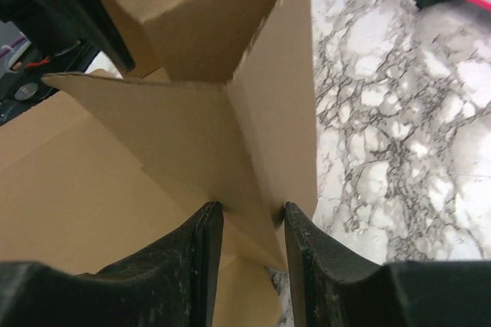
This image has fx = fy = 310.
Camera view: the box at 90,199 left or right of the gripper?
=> left
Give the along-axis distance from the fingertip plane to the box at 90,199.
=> 84 millimeters
